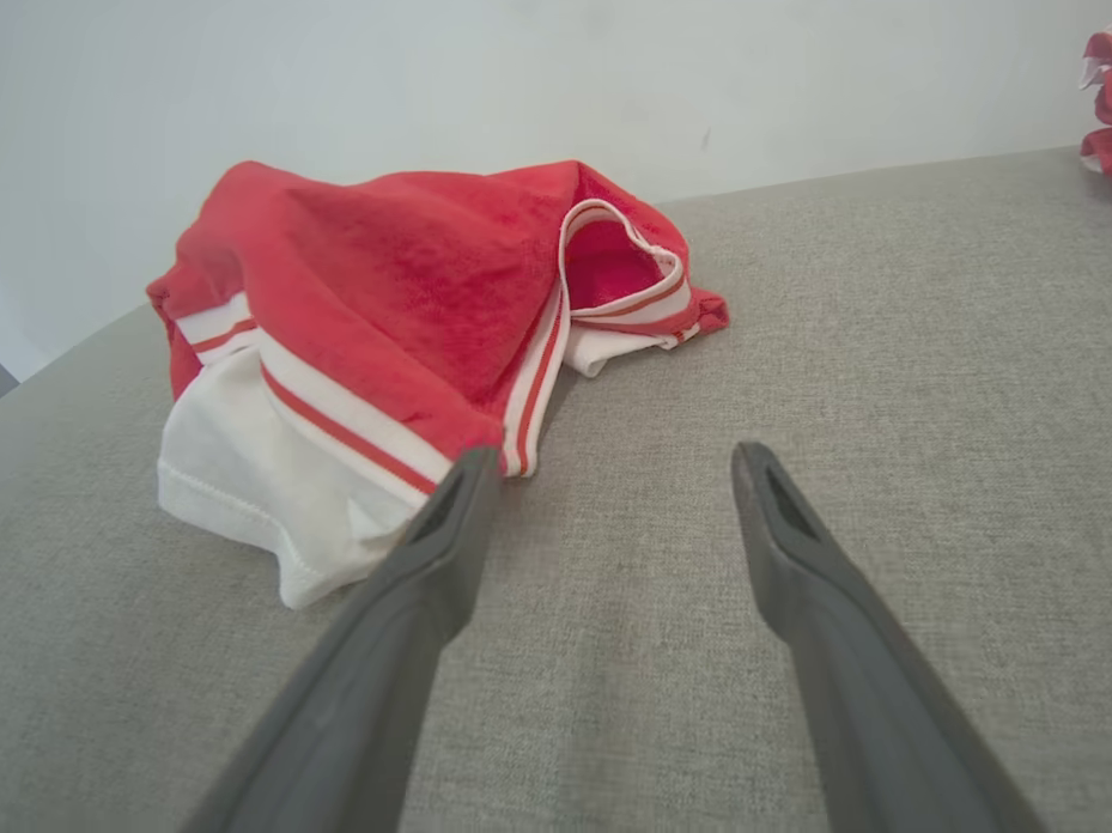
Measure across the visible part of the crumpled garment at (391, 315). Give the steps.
True size ≈ 19.8 cm
Opposite edges: (158, 457), (612, 182)
Size in pixels = √((612 − 158)² + (457 − 182)²) = 531 px
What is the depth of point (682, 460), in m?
0.194
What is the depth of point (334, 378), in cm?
14.1
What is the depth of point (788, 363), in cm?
21.7
